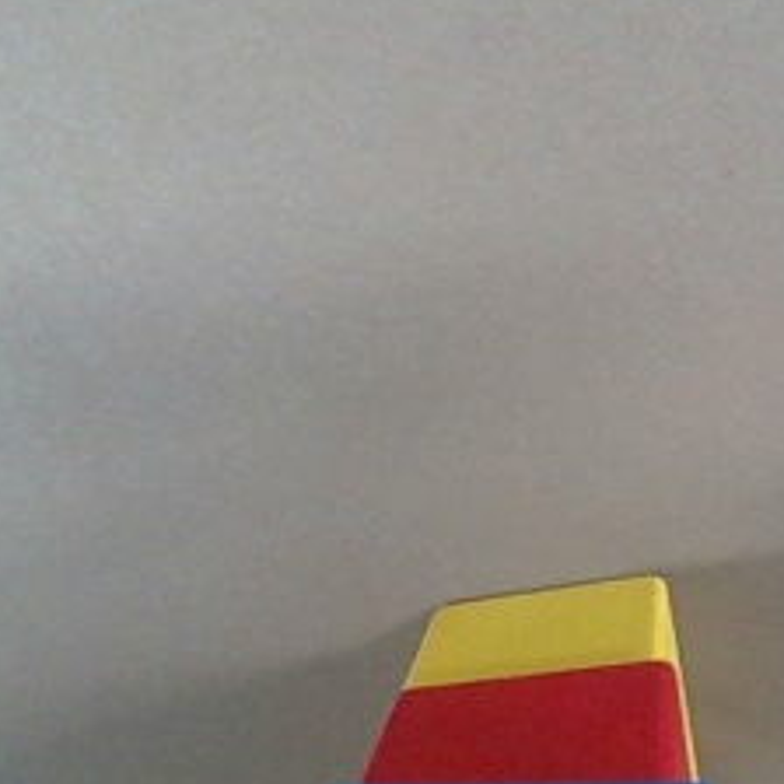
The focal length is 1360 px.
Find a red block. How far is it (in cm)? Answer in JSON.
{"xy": [607, 722], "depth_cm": 21.7}
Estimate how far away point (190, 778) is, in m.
0.302
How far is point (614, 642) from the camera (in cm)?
24.8
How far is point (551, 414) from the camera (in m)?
0.269
